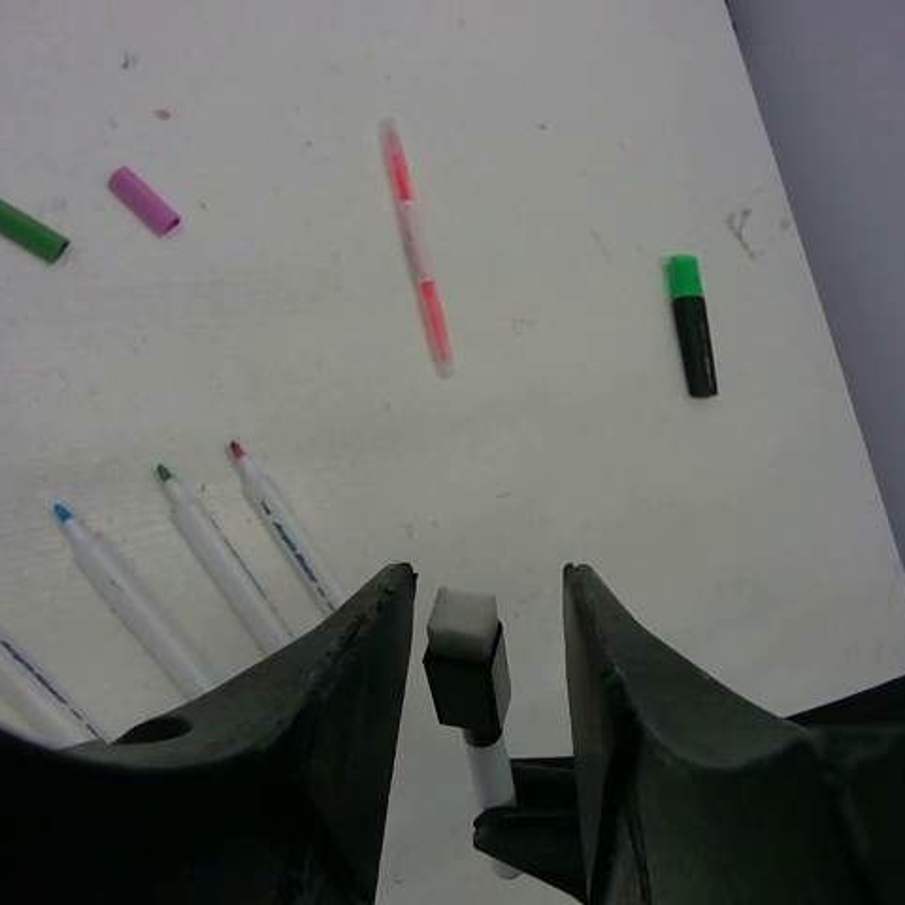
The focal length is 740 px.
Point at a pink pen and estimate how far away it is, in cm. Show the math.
Location: (419, 246)
Endpoints: (385, 121), (447, 376)
Apparent size = √((447 − 385)² + (376 − 121)²) = 262 px
Physical size ≈ 15.4 cm
Distance from the camera = focal length × physical size ÷ apparent size = 740 × 15.4 ÷ 262 = 43.5 cm
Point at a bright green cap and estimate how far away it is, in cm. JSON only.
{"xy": [683, 276], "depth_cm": 53.6}
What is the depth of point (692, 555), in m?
0.496
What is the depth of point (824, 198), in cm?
70.4
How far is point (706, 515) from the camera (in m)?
0.512
